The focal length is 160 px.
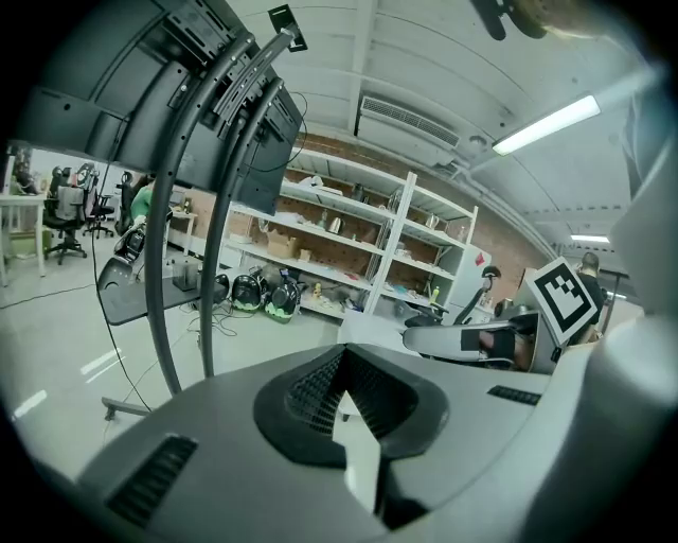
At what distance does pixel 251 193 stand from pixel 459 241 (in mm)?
2348

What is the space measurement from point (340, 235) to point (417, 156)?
1.774 metres

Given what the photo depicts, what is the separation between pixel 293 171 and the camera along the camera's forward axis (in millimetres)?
2225

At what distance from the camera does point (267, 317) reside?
1.596 meters

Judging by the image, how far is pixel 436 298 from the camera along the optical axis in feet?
7.153

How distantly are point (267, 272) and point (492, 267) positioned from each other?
2351 mm

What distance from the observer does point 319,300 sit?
79.25 inches

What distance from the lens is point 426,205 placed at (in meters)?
2.109

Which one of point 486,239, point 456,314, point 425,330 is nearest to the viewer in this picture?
point 425,330

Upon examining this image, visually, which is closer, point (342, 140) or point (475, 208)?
point (475, 208)

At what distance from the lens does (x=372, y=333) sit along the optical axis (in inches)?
49.31

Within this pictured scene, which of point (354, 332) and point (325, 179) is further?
point (325, 179)

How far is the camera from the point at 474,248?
1908mm

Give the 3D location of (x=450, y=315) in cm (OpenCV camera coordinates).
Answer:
(152.2, 65.1, 204.4)

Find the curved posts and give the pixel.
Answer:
(158, 233)

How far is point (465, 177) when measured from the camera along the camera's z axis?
6.493ft

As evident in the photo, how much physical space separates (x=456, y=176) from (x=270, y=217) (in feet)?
9.360

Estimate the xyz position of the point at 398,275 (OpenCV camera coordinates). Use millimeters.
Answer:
(871, 76, 2547)
